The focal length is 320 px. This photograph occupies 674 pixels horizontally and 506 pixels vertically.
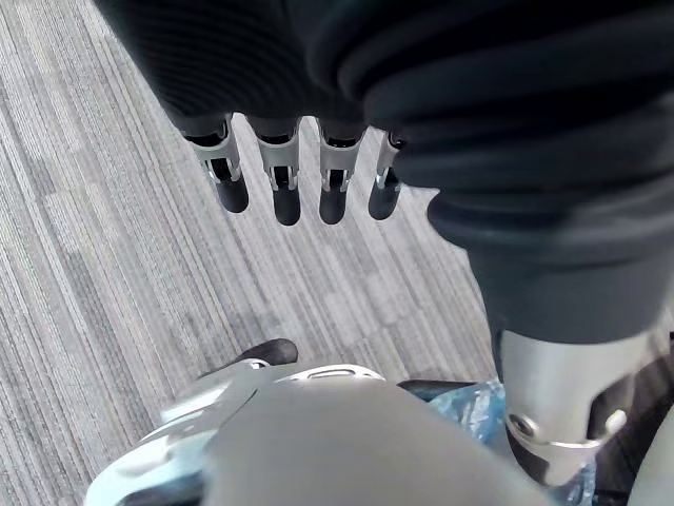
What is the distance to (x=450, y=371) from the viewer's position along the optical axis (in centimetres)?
69.0

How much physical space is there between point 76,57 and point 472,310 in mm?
945

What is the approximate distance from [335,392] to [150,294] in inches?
20.33

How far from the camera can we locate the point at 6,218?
1.614ft

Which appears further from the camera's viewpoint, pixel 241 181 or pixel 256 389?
pixel 256 389

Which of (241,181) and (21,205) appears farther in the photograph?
(21,205)

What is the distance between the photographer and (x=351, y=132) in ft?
0.322

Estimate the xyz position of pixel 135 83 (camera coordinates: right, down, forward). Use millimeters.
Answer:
(-396, -339, 599)

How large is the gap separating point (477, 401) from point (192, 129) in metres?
0.460

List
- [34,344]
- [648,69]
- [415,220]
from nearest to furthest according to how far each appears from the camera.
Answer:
[648,69]
[34,344]
[415,220]

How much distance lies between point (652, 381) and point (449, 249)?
28.51 inches

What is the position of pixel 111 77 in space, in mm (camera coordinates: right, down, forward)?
(-434, -345, 587)

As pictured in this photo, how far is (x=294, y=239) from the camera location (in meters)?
0.638

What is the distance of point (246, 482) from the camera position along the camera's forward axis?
3.83 inches

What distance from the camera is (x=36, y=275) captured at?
490 mm

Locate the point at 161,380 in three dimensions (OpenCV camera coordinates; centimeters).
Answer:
(-29.7, 18.9, 51.5)

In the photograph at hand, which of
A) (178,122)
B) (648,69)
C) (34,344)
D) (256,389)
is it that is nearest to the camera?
(648,69)

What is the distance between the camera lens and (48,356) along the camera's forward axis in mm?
474

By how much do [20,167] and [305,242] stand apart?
0.483m

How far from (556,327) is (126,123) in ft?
2.392

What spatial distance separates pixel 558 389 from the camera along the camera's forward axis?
72 millimetres

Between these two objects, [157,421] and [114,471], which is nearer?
[114,471]

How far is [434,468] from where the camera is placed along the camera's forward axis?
90 millimetres
